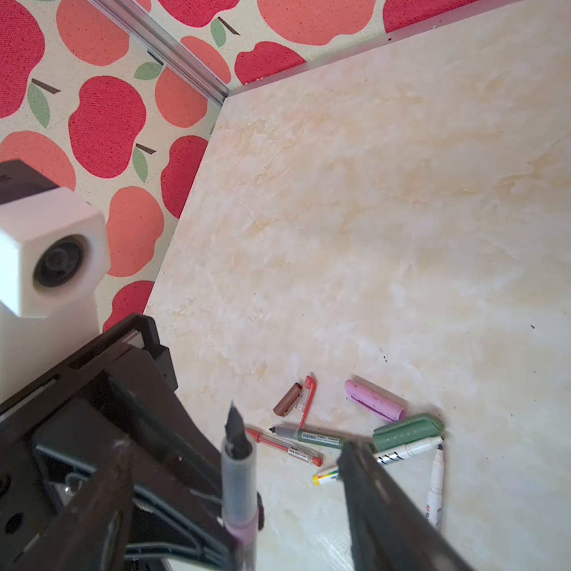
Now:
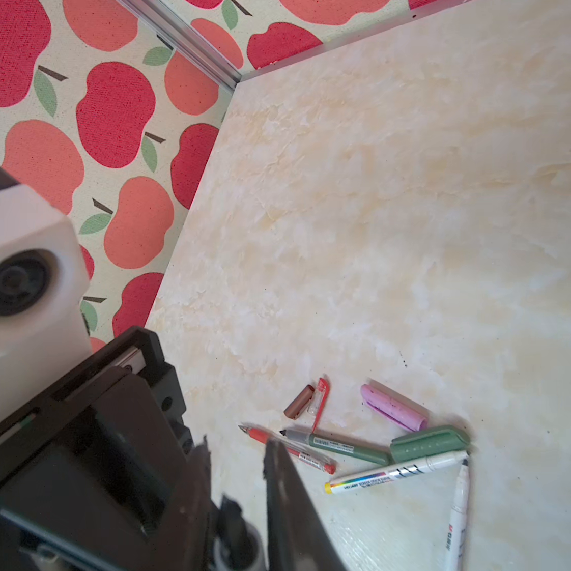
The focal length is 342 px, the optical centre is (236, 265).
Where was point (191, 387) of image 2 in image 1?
[183, 391]
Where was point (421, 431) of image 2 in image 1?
[400, 420]
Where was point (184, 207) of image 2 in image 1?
[175, 217]
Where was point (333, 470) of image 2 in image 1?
[320, 462]
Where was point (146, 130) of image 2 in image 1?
[137, 141]
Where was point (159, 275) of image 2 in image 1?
[149, 282]
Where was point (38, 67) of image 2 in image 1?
[32, 80]
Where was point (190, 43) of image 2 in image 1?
[180, 58]
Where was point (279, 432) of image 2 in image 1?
[269, 429]
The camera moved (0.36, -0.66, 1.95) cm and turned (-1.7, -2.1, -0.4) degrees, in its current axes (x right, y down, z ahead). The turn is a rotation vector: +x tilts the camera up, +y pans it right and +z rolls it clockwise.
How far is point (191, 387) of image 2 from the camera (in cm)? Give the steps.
Same point in image 1: (183, 391)
Lens distortion: small, but non-square pixels can throw off triangulation
Estimated depth: about 53.2 cm
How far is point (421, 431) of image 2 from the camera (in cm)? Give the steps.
Same point in image 1: (400, 420)
Lens distortion: small, but non-square pixels can throw off triangulation
Estimated depth: about 27.1 cm
